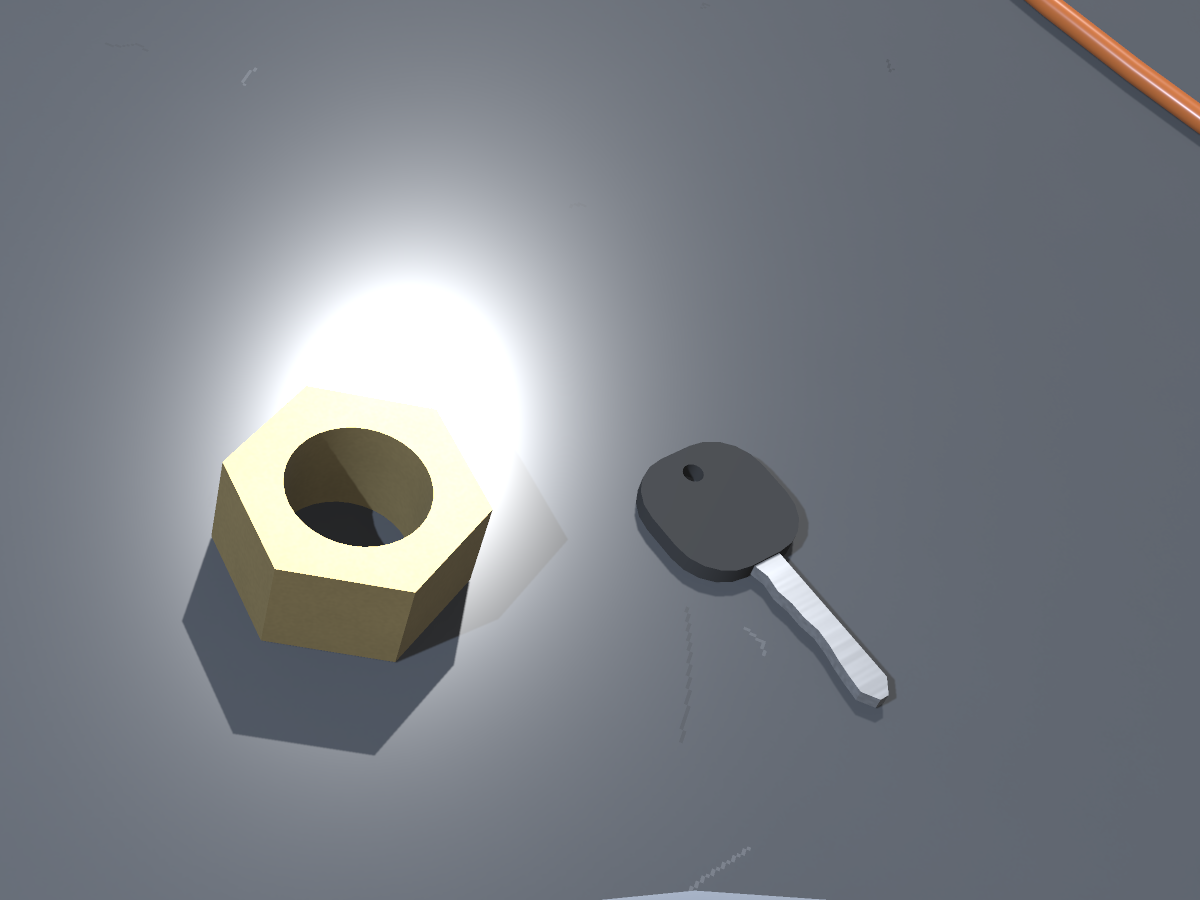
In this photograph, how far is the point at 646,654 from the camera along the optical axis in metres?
0.35

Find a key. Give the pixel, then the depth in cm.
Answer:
(745, 542), 36.4 cm

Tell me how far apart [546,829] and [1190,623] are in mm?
137

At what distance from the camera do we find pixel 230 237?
38.6 cm

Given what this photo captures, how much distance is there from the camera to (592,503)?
0.37 m

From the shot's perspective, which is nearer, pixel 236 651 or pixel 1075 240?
pixel 236 651

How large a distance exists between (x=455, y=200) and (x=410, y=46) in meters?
0.05

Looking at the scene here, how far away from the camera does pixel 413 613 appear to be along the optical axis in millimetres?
326

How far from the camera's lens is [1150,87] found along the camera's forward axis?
482mm

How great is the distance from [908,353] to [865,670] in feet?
0.27

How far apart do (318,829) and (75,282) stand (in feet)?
0.39

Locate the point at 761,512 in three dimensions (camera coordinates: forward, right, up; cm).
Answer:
(36.9, 2.9, -1.1)

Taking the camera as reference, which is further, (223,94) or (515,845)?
(223,94)

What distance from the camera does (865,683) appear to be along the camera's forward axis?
0.35 meters

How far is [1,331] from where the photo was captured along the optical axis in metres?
0.36

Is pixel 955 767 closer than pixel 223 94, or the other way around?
pixel 955 767

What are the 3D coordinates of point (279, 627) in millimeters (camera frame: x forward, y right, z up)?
(328, -52, -29)

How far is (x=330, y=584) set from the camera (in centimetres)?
31.8
